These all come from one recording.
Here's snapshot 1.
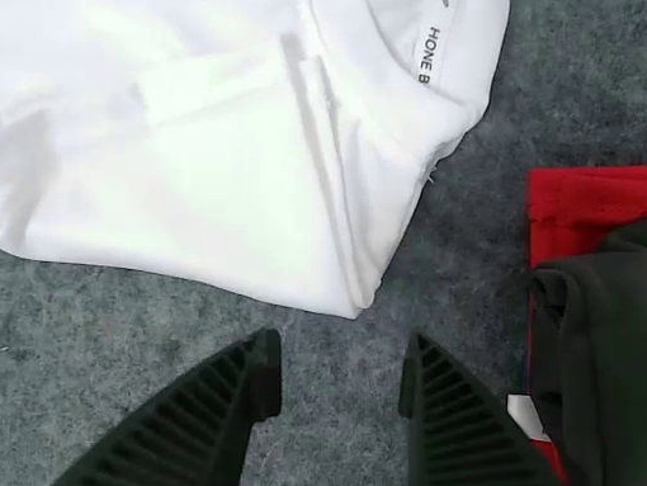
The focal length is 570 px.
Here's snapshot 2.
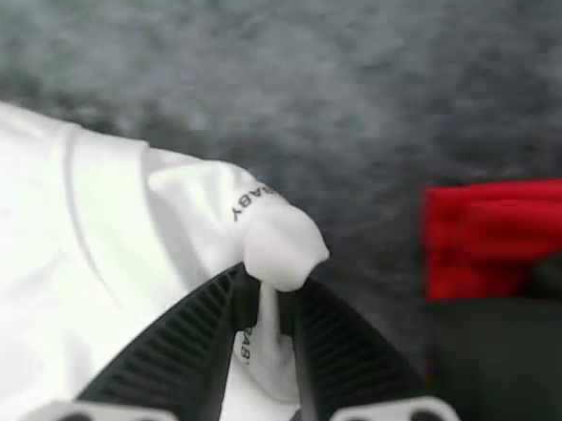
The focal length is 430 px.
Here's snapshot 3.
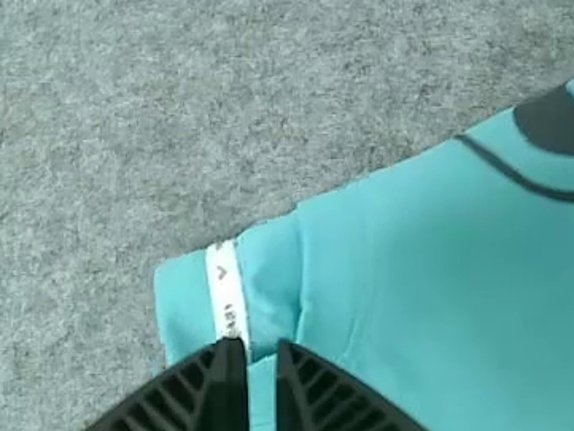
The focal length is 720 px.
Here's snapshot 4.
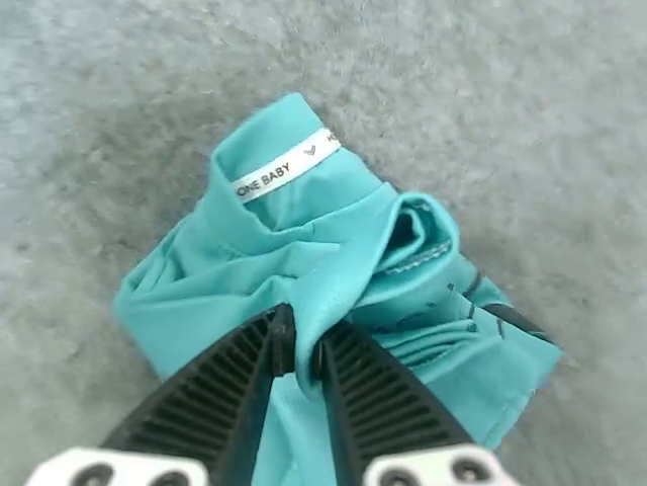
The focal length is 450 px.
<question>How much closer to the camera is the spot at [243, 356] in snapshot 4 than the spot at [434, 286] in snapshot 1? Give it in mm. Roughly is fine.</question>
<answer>110</answer>
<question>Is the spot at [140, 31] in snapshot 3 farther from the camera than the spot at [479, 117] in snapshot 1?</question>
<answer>yes</answer>
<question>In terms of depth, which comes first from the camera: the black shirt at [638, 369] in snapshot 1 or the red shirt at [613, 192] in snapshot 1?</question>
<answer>black shirt</answer>
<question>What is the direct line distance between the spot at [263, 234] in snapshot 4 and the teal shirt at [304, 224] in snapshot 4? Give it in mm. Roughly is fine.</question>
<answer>16</answer>
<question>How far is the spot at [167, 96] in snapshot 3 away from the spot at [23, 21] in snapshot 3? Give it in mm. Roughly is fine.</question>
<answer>82</answer>
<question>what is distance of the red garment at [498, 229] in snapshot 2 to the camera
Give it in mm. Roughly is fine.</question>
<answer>107</answer>
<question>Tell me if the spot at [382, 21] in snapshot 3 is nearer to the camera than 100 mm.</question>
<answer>no</answer>
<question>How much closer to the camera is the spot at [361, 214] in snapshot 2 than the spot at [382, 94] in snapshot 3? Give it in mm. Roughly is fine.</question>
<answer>133</answer>
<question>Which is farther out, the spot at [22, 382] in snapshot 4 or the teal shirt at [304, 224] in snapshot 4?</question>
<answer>spot at [22, 382] in snapshot 4</answer>
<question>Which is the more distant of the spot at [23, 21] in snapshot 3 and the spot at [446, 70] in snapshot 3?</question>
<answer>spot at [23, 21] in snapshot 3</answer>
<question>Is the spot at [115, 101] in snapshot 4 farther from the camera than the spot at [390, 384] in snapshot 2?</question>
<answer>yes</answer>
